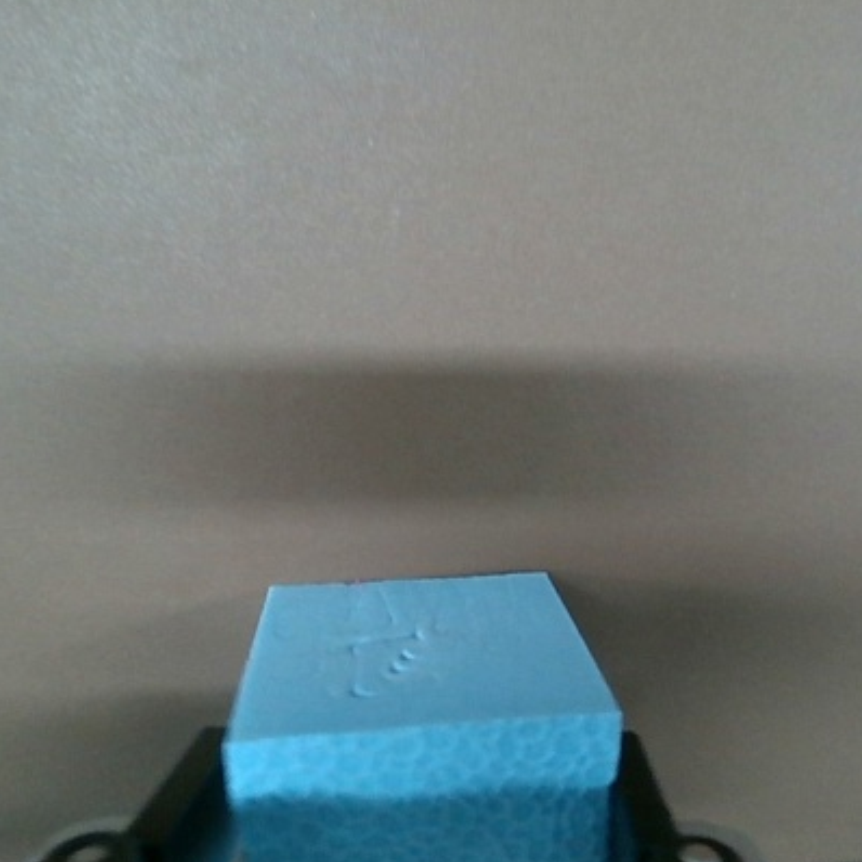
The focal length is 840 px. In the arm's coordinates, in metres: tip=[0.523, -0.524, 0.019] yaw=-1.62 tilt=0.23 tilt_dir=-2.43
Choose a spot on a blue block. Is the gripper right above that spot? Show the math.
Blue block: pixel (425, 733)
Where the gripper would land: (419, 766)
Error right in the image ≈ -0.001 m
Error up in the image ≈ 0.029 m
Image right, in the arm's axes = (cos(yaw), sin(yaw)) = (cos(-1.62), sin(-1.62)) = (-0.049, -0.999)
Image up, in the arm's axes = (-sin(yaw), cos(yaw)) = (0.999, -0.049)
Move = error right × image right + error up × image up = -0.001 × (-0.049, -0.999) + 0.029 × (0.999, -0.049) = (0.029, 0.000) m
Goal = tip + move = (0.523, -0.524) + (0.029, 0.000) = (0.552, -0.524) m
Distance to move = √(0.029² + 0.000²) = 0.029 m
Lined up (within 0.02 m)? 0.029 ≥ 0.02, so no
